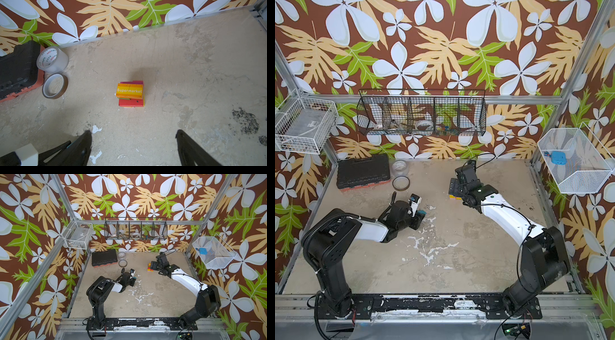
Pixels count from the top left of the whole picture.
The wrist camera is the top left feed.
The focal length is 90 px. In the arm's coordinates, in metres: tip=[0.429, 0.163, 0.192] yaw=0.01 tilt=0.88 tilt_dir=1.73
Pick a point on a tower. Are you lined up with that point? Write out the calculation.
Tower: pixel (130, 94)
Where the gripper would land if lowered straight down: (144, 128)
Offset right in the picture ≈ -0.020 m
Offset up in the picture ≈ 0.066 m
Picture right, in the arm's axes = (cos(yaw), sin(yaw)) = (cos(0.01), sin(0.01)) = (1.000, 0.010)
Picture up, in the arm's axes = (-sin(yaw), cos(yaw)) = (-0.010, 1.000)
Move = offset right · picture right + offset up · picture up = -0.020 · (1.000, 0.010) + 0.066 · (-0.010, 1.000) = (-0.021, 0.066) m
Goal = tip + move = (0.429, 0.163) + (-0.021, 0.066) = (0.408, 0.229) m
Length of the move = √((-0.021)² + 0.066²) = 0.069 m
Lined up (within 0.02 m)? 0.069 ≥ 0.02, so no
